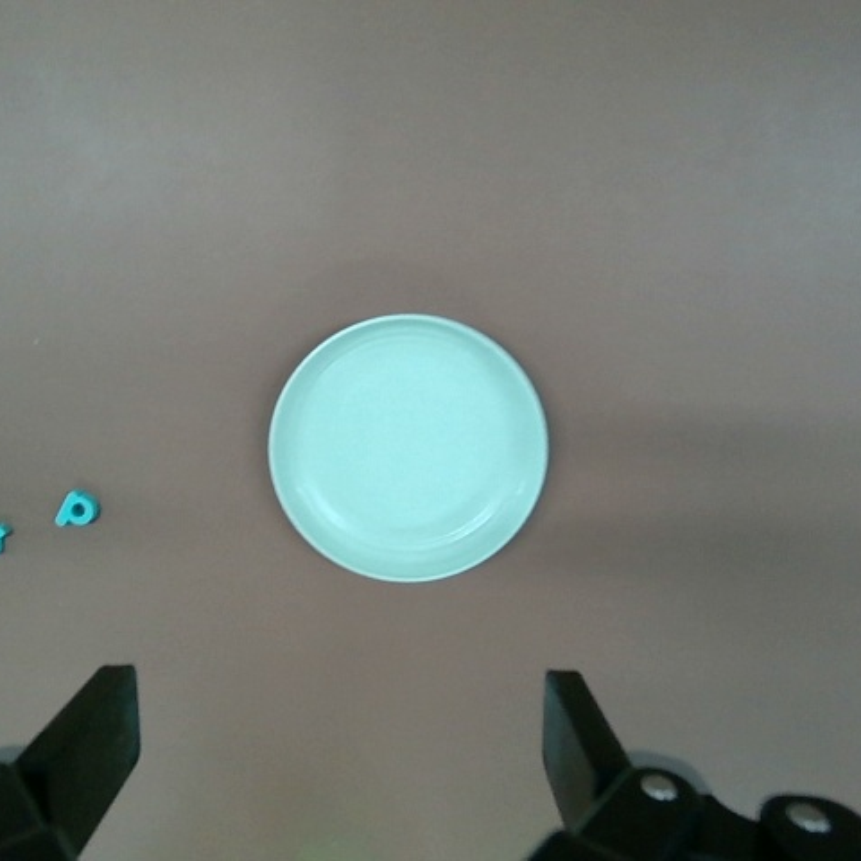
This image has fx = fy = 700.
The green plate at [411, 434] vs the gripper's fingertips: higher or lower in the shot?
higher
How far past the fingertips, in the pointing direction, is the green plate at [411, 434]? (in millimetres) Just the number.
353
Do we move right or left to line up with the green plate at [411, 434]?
right
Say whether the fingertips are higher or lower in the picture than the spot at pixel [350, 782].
higher
